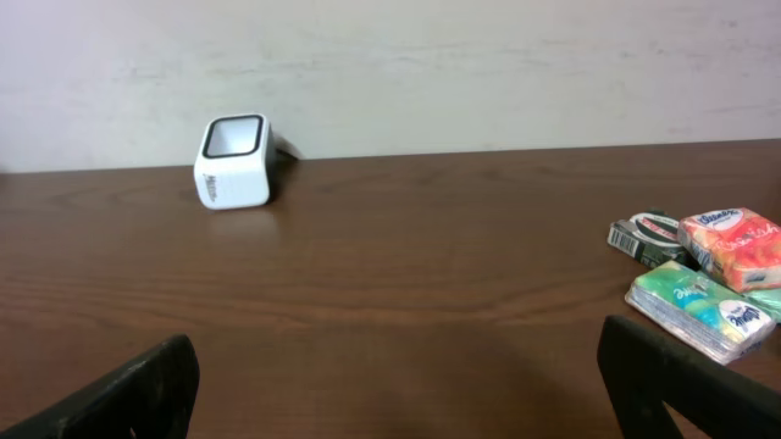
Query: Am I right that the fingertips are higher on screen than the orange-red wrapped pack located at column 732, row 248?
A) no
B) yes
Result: A
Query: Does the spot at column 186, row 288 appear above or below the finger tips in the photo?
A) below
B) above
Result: B
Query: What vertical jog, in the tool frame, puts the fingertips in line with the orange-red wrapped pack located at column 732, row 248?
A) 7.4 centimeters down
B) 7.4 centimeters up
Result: A
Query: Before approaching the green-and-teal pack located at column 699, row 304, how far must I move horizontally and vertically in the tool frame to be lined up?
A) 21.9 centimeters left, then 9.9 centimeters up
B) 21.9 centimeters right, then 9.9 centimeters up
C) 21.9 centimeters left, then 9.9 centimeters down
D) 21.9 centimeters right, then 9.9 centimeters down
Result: D
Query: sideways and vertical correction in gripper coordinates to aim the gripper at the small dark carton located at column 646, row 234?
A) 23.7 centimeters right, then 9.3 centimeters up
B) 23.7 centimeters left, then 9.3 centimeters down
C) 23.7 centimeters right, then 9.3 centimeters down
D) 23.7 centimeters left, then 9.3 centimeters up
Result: C
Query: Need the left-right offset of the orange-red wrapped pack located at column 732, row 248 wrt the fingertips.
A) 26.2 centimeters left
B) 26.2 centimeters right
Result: B
